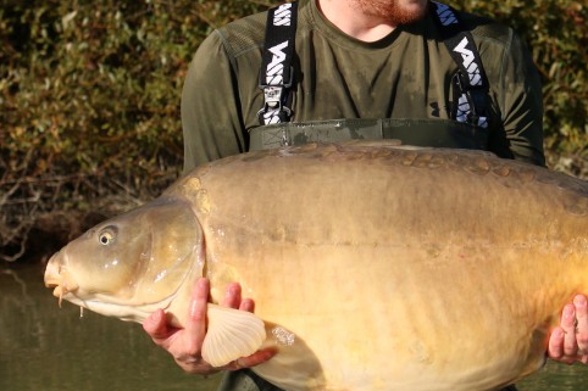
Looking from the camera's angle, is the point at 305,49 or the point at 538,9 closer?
the point at 305,49

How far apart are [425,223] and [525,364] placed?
1.24 ft

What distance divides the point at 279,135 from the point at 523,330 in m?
0.79

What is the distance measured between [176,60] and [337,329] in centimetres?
601

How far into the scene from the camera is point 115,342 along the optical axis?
661cm

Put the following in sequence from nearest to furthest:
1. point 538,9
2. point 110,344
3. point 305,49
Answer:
point 305,49
point 110,344
point 538,9

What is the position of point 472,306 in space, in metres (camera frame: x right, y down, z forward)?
(0.38, 0.24, 2.95)

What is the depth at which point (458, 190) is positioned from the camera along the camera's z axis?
3.01 meters

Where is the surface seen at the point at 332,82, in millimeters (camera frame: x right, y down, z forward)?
(94, -279, 3438)

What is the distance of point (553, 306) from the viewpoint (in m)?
2.99

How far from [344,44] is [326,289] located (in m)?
0.79

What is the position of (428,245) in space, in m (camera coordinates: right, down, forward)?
(0.29, 0.11, 2.97)

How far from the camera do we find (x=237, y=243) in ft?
9.80

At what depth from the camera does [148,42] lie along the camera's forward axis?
8.86 m

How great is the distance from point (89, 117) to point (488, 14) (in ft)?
8.33

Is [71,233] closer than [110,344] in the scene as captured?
No

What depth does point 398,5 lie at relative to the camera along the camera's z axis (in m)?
3.37

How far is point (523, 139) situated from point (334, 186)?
735mm

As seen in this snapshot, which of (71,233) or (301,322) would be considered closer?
(301,322)

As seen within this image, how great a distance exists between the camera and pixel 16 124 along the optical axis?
8.77 m

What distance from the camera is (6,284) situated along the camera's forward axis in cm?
853

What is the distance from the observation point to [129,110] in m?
8.87

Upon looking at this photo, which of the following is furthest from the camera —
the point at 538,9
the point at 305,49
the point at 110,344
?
the point at 538,9
